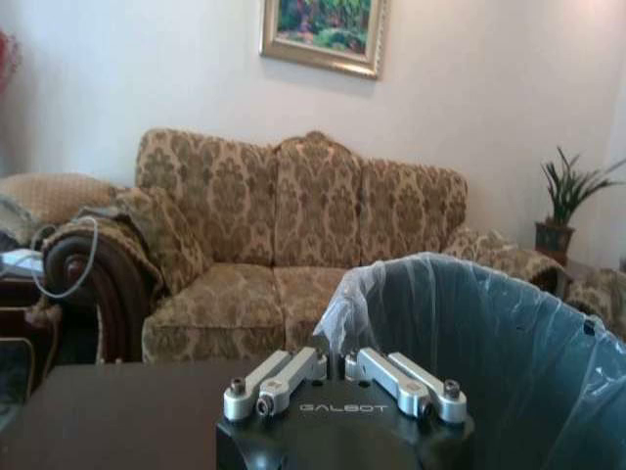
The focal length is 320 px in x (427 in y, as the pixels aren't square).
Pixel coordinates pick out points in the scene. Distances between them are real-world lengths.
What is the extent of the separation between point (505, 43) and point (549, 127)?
2.234 ft

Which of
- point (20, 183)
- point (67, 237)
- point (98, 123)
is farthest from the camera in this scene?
point (98, 123)

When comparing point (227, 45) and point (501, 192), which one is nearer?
point (227, 45)

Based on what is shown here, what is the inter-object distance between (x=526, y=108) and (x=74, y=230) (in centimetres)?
304.3

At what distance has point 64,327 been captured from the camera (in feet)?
4.09

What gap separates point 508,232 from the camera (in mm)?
2638

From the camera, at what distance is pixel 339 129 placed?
2.25 metres

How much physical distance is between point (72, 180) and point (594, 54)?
381.1 centimetres

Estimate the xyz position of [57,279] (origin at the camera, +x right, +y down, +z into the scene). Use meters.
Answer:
(-0.930, 0.115, 1.139)

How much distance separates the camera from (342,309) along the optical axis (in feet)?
0.83

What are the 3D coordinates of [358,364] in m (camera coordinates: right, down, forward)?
(0.027, 0.061, 0.203)

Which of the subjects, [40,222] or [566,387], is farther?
[40,222]

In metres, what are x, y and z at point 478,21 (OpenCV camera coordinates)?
(1.217, -1.210, 2.366)

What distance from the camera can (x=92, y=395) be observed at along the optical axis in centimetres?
71.8

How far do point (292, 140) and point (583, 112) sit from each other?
8.333 feet

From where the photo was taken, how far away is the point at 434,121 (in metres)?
2.40

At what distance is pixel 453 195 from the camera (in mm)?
2143

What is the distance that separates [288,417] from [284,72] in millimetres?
2152

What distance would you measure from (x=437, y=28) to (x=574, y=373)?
247.4 cm

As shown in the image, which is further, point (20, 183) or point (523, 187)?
point (523, 187)

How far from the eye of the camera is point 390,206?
2030 millimetres

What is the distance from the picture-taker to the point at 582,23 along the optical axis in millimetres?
2566

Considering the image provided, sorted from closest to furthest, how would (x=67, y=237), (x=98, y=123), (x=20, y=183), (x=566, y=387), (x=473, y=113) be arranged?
1. (x=566, y=387)
2. (x=67, y=237)
3. (x=20, y=183)
4. (x=98, y=123)
5. (x=473, y=113)
